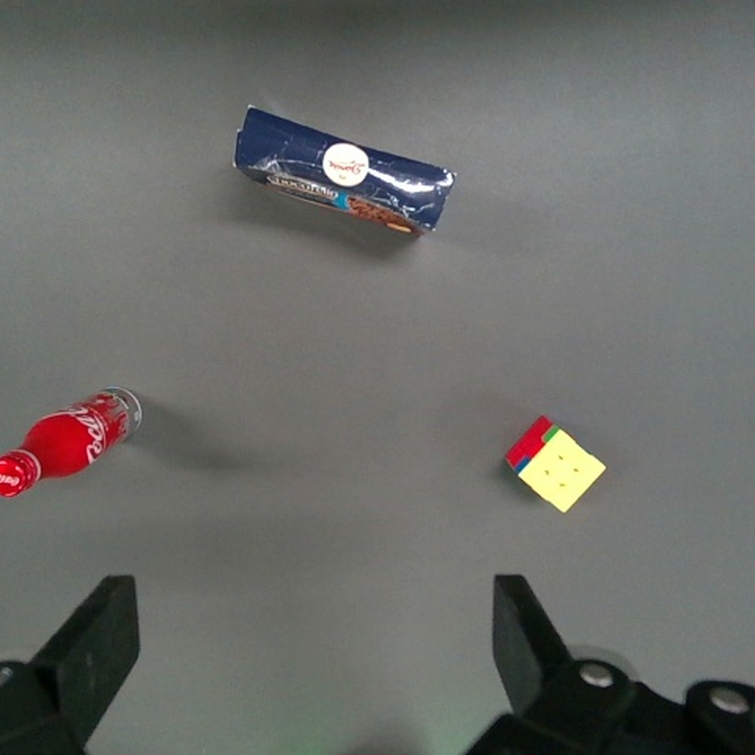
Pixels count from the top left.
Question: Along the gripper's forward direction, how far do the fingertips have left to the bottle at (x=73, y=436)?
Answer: About 31.4 cm.

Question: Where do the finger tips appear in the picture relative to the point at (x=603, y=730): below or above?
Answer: Above.

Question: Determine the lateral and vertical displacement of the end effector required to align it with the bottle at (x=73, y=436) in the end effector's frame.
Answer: 20.6 cm to the left, 3.3 cm down.

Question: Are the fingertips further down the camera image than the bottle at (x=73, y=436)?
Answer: Yes.

